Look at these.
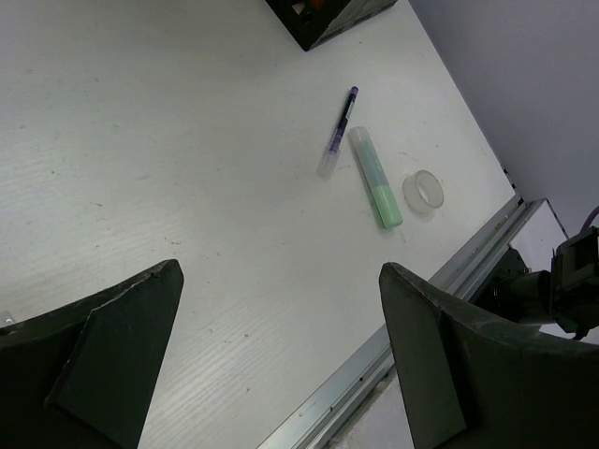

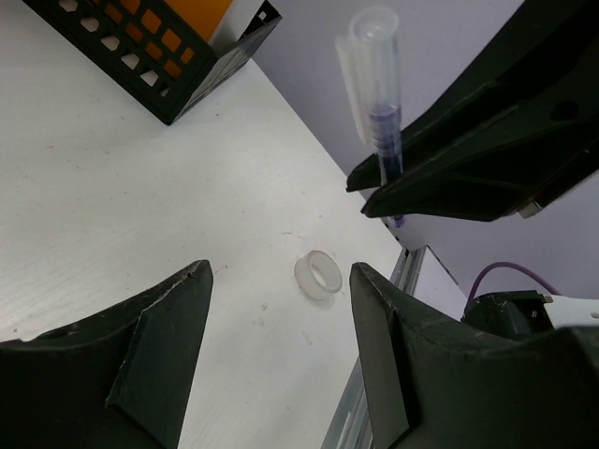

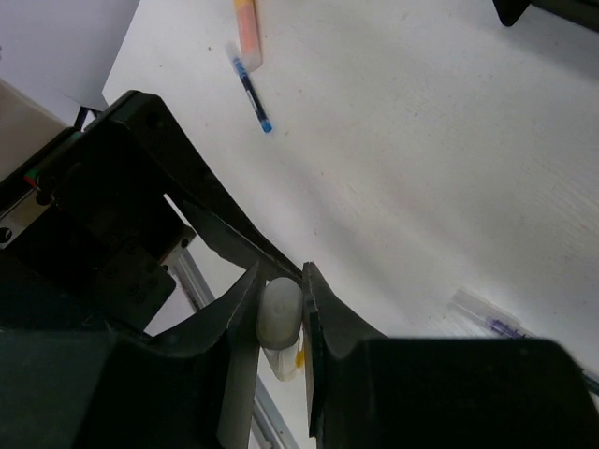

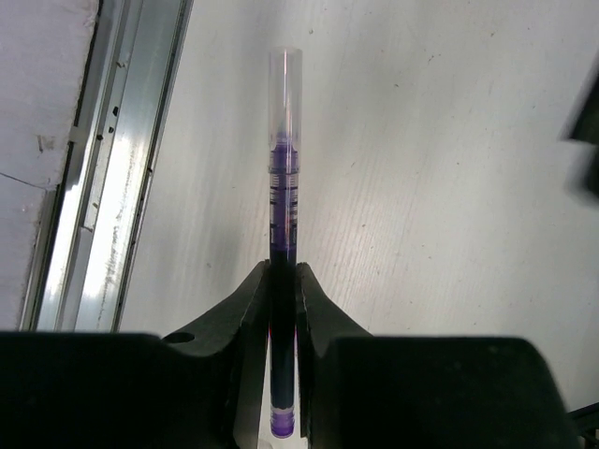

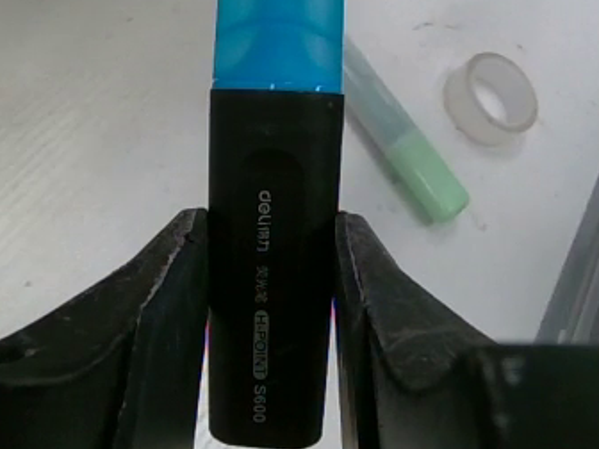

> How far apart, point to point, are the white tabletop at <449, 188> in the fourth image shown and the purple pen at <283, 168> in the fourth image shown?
about 181mm
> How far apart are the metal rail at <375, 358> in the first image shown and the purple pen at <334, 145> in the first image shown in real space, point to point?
about 214mm
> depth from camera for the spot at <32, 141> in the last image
about 264mm
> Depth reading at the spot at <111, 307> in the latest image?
about 94mm
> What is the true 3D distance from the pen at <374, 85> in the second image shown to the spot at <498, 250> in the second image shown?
about 622mm
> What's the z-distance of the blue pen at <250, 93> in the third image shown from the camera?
about 413mm
